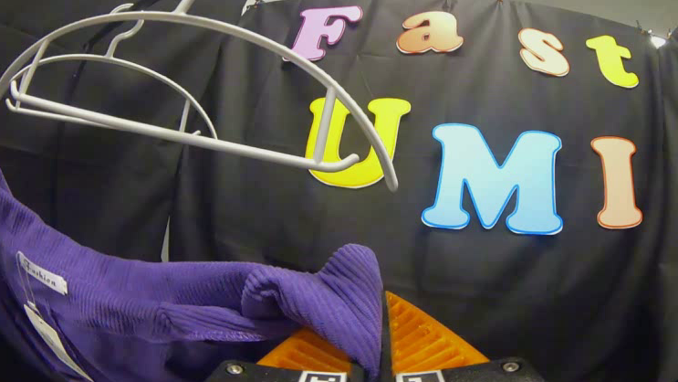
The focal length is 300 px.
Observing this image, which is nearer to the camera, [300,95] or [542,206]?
[542,206]

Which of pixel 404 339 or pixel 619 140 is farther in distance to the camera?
pixel 619 140

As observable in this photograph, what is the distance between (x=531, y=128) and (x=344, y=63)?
64.1 cm

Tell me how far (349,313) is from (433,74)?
0.861 meters

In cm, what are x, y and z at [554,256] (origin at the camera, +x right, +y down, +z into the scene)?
(51.4, 20.2, 56.1)

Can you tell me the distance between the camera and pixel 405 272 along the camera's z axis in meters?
0.701

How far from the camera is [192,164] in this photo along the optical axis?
0.999m

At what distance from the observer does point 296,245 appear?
2.717 ft

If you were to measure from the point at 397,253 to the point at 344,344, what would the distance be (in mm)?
648

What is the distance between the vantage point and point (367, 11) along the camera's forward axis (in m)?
0.922

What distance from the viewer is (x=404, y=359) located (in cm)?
8.6

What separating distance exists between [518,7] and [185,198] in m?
1.486

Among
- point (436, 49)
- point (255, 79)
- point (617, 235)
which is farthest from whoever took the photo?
point (255, 79)

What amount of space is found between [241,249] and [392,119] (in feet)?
2.143

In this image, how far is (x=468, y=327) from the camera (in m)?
0.620

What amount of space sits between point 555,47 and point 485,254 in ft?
2.571

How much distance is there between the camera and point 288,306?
115mm

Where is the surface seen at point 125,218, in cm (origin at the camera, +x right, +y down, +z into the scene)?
(-75.7, 13.7, 83.0)

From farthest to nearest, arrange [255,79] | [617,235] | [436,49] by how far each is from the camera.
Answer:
[255,79] > [436,49] > [617,235]

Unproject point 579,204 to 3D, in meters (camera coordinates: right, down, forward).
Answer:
(0.593, 0.060, 0.551)

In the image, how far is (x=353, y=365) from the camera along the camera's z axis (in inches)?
3.43

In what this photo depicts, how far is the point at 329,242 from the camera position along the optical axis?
0.792 meters

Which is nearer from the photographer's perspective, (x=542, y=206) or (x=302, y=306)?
(x=302, y=306)
